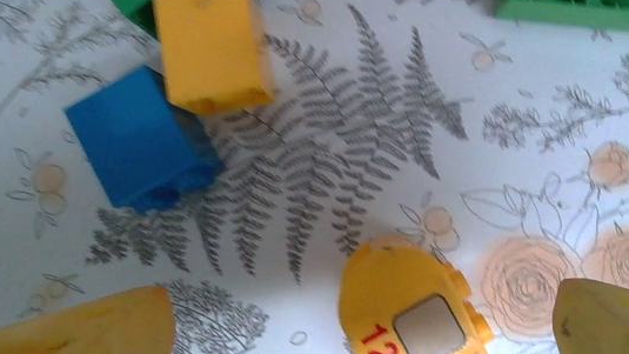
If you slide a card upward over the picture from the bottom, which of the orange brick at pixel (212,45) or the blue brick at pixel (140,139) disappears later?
the orange brick
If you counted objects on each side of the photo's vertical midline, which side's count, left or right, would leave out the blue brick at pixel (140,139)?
right
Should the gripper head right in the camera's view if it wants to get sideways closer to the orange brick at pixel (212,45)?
no
